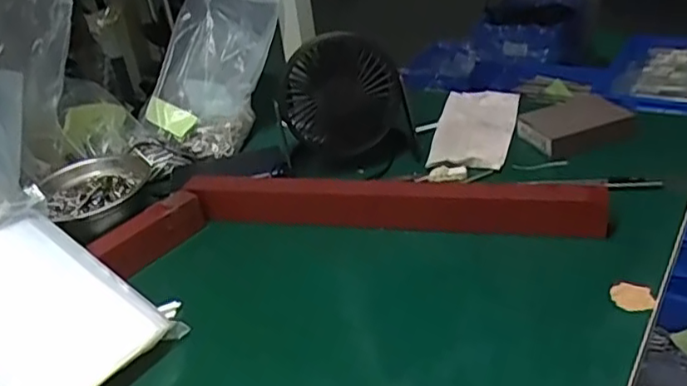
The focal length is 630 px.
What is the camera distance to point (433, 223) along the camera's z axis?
567 mm

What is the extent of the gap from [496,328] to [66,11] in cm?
50.4

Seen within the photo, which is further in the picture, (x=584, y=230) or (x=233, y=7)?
(x=233, y=7)

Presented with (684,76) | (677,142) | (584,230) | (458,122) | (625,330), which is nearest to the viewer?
(625,330)

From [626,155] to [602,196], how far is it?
139 millimetres

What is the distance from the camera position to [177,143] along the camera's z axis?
75.4 cm

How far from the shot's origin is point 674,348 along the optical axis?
4.353ft

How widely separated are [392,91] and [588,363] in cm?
37.3

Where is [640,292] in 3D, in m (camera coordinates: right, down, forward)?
(0.216, 0.072, 0.461)

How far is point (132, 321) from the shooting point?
1.584 ft

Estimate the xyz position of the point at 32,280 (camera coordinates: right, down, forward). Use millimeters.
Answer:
(-239, 67, 488)

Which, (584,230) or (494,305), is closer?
(494,305)

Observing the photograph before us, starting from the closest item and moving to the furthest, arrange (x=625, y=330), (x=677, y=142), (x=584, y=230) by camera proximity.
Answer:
(x=625, y=330)
(x=584, y=230)
(x=677, y=142)

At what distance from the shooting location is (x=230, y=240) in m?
0.635

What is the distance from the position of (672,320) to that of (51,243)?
4.125 ft

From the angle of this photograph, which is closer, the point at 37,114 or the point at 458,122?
the point at 37,114

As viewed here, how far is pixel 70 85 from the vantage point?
0.788m

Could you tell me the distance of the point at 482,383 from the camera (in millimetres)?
417

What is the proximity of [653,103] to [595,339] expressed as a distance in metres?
0.981

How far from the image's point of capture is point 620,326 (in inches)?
17.42

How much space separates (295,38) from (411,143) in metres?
0.185

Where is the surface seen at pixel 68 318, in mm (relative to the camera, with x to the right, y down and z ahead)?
(-206, 94, 476)

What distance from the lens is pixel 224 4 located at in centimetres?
76.4
